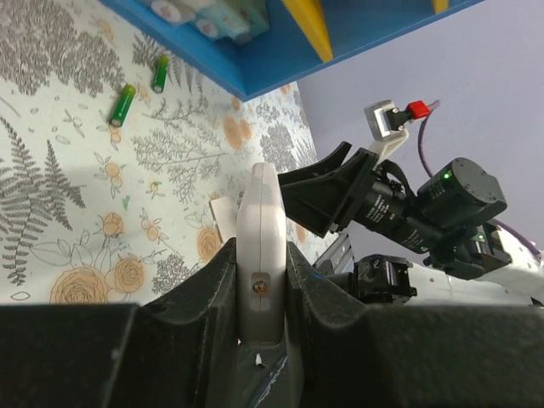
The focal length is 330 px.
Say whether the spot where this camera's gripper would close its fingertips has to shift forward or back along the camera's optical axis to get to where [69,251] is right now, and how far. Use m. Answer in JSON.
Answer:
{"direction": "forward", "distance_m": 0.065}

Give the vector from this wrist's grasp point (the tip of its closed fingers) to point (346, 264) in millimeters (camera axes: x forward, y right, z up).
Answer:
(631, 191, -117)

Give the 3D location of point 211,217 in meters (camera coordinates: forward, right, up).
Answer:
(0.361, -0.058, -0.011)

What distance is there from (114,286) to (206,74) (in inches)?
11.23

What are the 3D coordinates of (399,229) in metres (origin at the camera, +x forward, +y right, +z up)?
(0.377, 0.153, -0.025)

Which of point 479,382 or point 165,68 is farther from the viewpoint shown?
point 165,68

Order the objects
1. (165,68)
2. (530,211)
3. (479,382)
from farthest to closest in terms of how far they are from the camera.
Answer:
(530,211) → (165,68) → (479,382)

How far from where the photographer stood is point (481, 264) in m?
0.38

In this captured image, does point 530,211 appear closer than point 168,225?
No

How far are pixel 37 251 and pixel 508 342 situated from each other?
0.23 meters

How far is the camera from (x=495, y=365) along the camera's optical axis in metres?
0.03

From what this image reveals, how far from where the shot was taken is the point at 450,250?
0.38m

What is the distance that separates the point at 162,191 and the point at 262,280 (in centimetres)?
22.0

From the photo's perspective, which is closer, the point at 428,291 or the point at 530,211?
the point at 428,291

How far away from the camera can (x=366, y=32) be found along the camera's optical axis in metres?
0.41

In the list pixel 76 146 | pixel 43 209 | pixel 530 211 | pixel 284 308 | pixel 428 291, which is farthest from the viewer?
pixel 530 211

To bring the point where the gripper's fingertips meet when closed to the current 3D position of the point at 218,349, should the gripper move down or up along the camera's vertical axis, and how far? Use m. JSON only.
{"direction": "down", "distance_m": 0.019}

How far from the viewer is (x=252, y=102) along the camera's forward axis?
523 mm

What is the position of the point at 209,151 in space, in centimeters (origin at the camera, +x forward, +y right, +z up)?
(38.6, -6.4, 6.4)

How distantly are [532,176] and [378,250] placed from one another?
34.7cm

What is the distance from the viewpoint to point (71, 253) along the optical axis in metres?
0.22

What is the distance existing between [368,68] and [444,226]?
1.679 feet

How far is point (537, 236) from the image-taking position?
673 mm

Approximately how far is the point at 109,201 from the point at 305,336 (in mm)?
221

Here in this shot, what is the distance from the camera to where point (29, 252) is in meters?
0.19

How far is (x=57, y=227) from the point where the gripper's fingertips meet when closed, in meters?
0.15

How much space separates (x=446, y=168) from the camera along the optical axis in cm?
33.7
